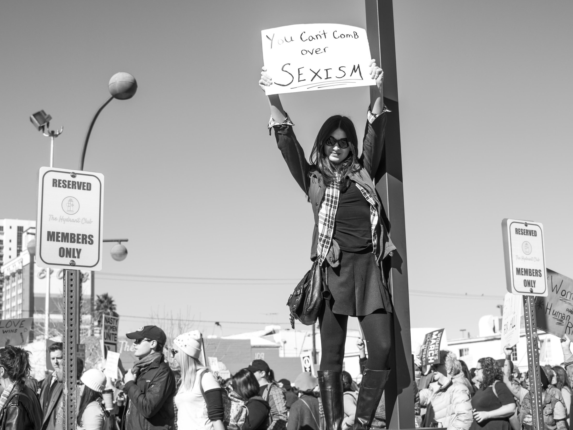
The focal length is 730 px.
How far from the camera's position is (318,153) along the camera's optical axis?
4326 mm

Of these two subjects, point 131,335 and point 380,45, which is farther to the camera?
point 131,335

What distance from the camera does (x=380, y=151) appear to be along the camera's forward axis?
4.23 m

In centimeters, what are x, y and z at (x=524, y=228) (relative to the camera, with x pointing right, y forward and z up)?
(198, 606, -11)

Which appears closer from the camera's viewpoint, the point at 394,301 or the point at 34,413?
the point at 394,301

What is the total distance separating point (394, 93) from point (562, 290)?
4.17m

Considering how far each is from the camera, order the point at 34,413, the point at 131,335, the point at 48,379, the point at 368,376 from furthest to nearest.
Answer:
the point at 48,379, the point at 131,335, the point at 34,413, the point at 368,376

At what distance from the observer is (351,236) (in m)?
4.08

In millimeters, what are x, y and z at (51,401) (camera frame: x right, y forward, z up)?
(-2365, 7285, -1878)

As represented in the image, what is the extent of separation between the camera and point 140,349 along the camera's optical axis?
6644mm

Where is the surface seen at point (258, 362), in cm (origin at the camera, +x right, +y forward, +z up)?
(-40, 1031, -209)

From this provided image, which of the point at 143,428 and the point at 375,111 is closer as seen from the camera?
the point at 375,111

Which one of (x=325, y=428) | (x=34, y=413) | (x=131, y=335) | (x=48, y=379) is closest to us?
(x=325, y=428)

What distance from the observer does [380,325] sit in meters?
3.97

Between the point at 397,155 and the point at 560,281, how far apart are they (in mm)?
3987

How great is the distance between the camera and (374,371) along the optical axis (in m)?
3.92

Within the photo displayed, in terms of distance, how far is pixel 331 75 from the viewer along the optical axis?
404 centimetres

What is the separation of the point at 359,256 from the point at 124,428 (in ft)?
17.9

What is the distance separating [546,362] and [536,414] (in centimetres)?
4367

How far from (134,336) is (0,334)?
8.56 m

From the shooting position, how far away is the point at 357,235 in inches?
160

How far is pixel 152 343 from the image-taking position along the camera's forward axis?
6.71 m

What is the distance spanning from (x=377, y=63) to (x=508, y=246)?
7.74 feet
